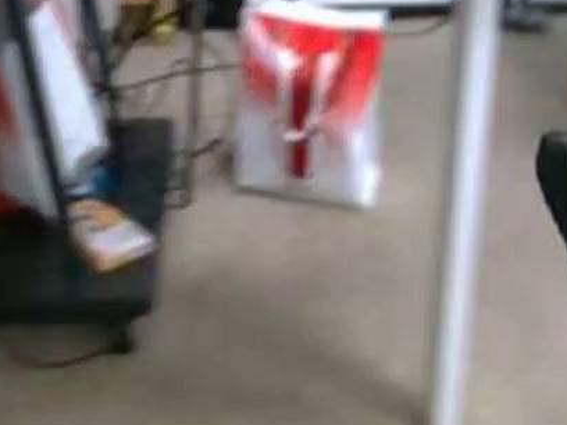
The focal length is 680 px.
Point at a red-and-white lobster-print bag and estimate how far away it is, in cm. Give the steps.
Position in the image: (310, 59)
Opposite edges: (239, 98), (378, 104)
Apparent span = sqrt((378 - 239)^2 + (104 - 98)^2) = 139 px
Actual span: about 28.3 cm
Distance from the camera = focal length * actual span / apparent span = 680 * 28.3 / 139 = 138.4 cm
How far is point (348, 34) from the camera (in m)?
1.323
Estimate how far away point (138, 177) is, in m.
1.337
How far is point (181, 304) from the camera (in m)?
1.118
